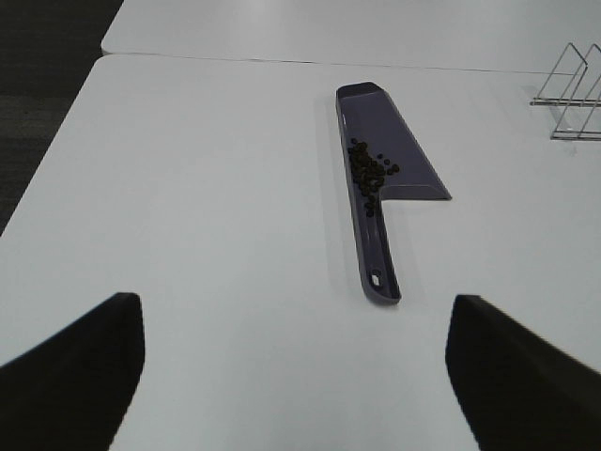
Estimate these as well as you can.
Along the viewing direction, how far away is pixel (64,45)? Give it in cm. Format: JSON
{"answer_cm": 220.8}
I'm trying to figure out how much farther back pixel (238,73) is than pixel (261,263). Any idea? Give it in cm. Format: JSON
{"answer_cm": 22.1}
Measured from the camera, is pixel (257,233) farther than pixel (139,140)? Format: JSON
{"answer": false}
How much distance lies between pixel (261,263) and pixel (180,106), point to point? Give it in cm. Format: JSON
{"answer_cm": 27.0}
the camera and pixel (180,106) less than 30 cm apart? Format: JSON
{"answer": false}
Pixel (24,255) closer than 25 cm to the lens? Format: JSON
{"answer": false}
